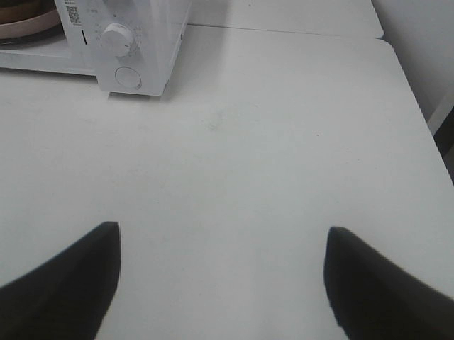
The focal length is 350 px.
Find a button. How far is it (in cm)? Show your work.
Position in the image: (127, 77)
Endpoints: (114, 76), (141, 79)
Size in pixels = sqrt((141 - 114)^2 + (79 - 76)^2) = 27 px
Physical size: about 3.7 cm
Distance = focal length * physical size / size in pixels = 350 * 3.7 / 27 = 48.0 cm
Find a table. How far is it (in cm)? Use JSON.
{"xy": [284, 142], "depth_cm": 48.4}
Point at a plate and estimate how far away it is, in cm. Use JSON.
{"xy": [21, 25], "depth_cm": 51.4}
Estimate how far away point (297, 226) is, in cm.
39.5
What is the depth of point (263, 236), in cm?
38.4
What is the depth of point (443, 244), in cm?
38.7
